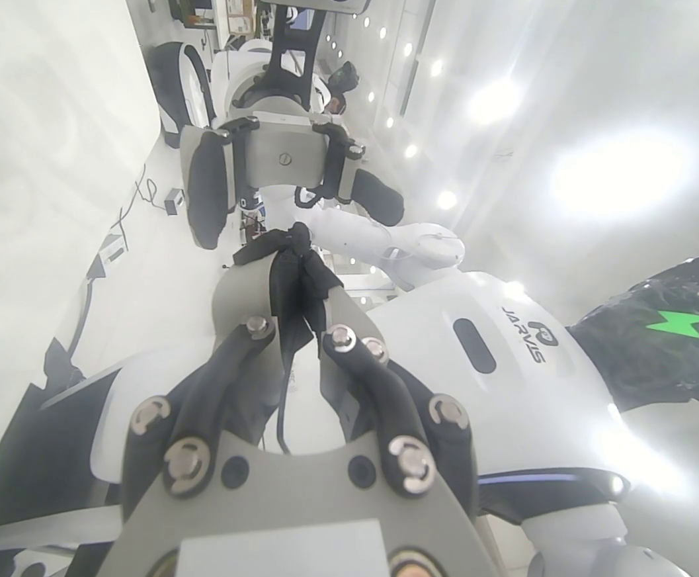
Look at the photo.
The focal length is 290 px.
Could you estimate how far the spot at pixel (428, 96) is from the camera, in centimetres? 512.1cm.
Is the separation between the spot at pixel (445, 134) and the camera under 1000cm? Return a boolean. True
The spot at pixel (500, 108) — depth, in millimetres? 4207mm.
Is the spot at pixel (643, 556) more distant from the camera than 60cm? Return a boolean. False
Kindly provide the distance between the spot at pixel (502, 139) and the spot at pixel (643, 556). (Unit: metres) 4.943m.
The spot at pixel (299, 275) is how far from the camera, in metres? 0.130m.
